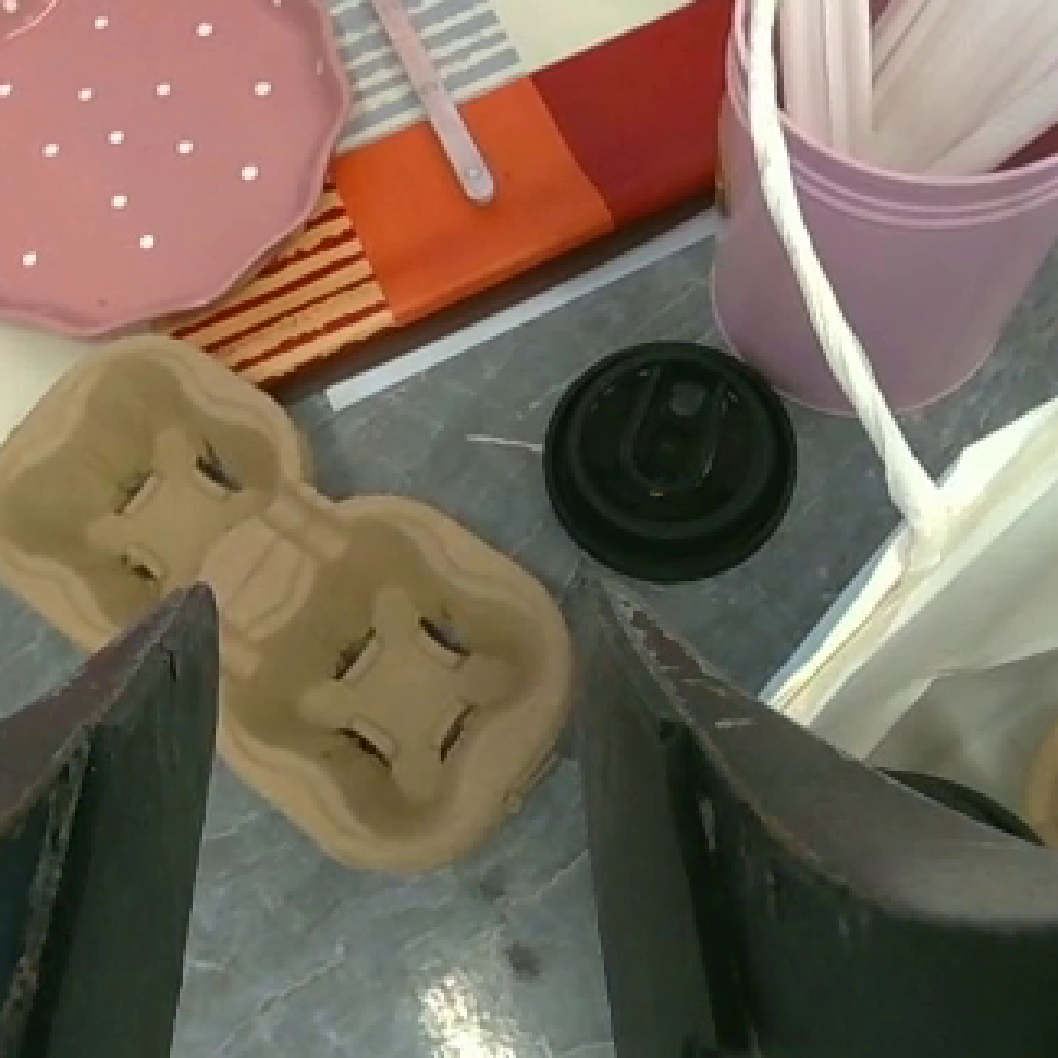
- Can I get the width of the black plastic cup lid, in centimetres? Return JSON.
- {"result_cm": 8.6}
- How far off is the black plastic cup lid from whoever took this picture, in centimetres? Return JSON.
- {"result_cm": 44.7}
